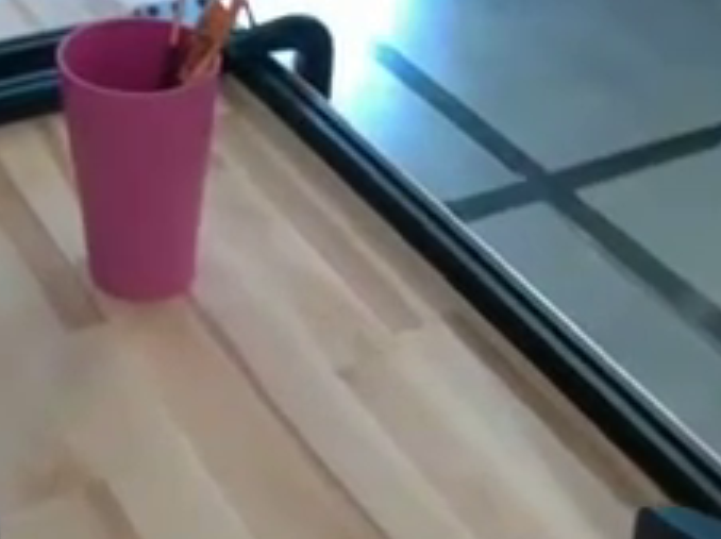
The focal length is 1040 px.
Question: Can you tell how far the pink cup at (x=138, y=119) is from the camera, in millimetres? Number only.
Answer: 476

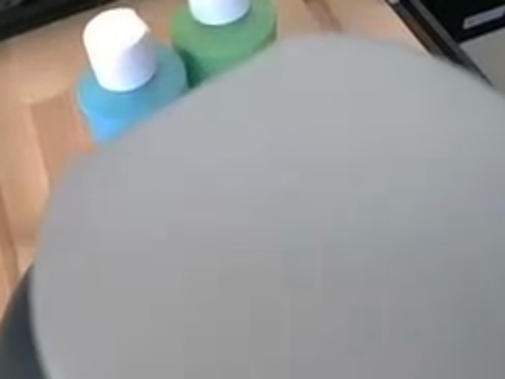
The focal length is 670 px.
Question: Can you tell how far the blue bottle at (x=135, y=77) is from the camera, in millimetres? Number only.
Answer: 283

